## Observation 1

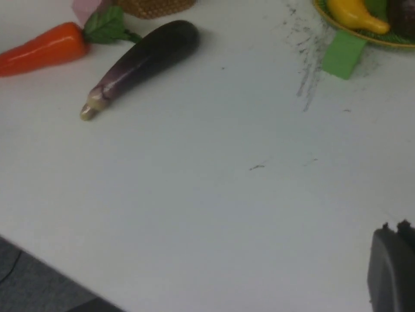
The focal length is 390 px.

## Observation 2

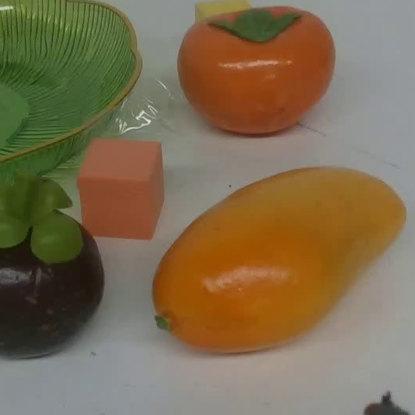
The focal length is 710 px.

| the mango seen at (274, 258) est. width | 0.065m |
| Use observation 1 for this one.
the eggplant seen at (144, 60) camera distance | 0.469m |
